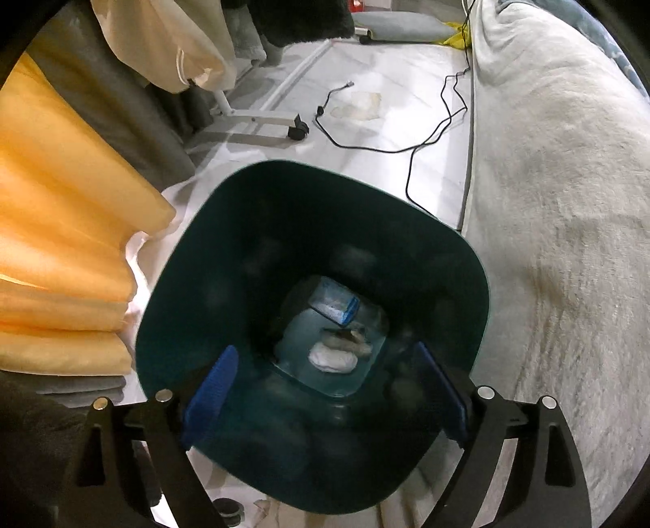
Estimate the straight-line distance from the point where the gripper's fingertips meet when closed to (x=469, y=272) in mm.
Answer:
106

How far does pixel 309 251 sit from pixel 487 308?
236mm

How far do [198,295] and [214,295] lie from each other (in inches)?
0.96

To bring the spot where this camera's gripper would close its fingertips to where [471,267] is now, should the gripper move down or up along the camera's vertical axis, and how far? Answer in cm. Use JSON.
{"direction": "up", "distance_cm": 4.1}

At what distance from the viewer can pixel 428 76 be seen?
1.896 feet

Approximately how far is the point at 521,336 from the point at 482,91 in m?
0.57

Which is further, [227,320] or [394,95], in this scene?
[394,95]

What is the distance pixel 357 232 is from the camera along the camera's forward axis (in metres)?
0.23

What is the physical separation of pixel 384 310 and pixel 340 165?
1.038ft

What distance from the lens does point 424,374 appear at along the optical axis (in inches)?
3.84

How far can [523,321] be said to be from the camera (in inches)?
5.24

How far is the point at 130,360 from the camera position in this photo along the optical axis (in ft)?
1.45

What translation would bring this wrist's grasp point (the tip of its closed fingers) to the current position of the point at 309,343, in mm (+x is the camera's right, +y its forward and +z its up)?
(-25, 267, -77)

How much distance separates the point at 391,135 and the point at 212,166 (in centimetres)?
44.1

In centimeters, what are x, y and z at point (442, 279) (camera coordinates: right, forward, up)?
(9.6, 18.8, -0.4)

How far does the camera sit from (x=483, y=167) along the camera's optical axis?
1.013 ft

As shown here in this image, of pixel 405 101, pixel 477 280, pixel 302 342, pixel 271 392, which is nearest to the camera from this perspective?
pixel 477 280

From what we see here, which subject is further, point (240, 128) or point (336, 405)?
point (240, 128)

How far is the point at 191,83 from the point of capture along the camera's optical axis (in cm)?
23.7

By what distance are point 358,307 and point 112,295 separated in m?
0.49

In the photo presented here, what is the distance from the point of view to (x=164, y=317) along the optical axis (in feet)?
0.57

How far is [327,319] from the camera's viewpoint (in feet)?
1.31

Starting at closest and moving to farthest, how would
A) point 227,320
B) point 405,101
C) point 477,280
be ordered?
point 477,280, point 227,320, point 405,101

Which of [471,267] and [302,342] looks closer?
[471,267]

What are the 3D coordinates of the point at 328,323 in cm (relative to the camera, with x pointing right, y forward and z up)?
(0.6, 40.0, -7.9)

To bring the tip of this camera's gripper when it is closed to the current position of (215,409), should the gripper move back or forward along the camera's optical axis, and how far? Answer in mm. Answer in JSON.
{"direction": "back", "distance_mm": 48}

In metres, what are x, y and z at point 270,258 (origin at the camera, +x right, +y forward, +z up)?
(-0.066, 0.302, 0.019)
